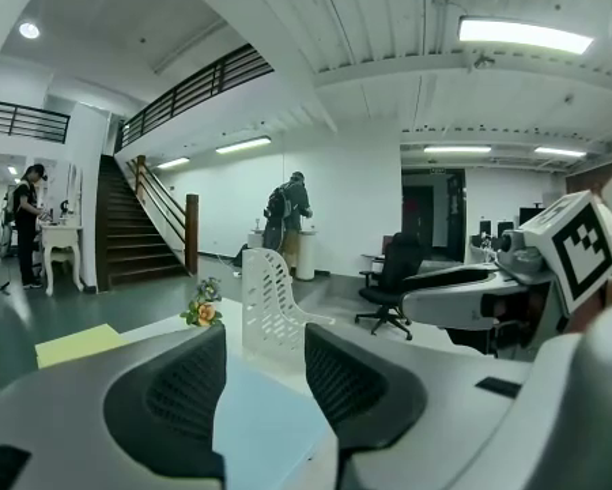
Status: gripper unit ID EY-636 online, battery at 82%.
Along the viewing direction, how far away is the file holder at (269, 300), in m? It's roughly 0.6 metres from the lens.
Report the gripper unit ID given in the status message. EY-636
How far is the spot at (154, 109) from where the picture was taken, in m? That's 3.3 metres.
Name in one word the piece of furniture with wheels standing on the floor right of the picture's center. chair
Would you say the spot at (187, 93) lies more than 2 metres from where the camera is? yes
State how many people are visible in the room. two people
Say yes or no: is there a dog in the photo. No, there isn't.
